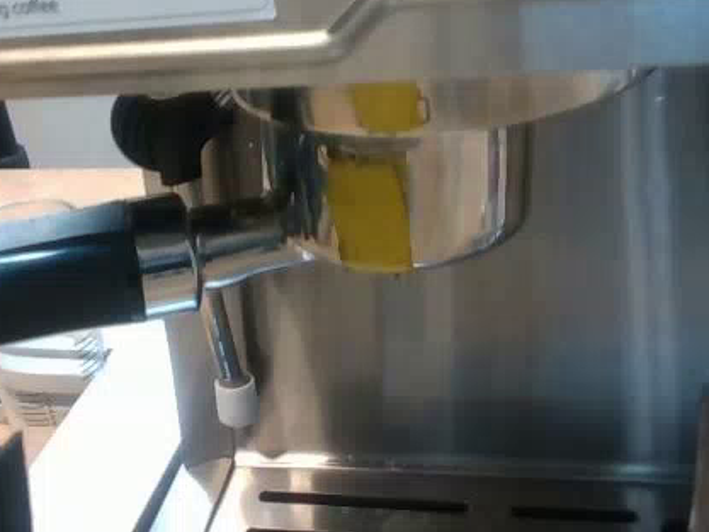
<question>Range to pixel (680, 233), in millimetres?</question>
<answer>283 millimetres.</answer>
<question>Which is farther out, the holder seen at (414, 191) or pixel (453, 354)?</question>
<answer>Pixel (453, 354).</answer>
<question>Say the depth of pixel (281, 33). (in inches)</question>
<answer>6.3 inches.</answer>
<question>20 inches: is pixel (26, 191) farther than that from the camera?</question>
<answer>Yes.</answer>
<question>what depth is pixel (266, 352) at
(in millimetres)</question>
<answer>329 millimetres.</answer>
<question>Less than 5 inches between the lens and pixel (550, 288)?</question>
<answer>No.</answer>
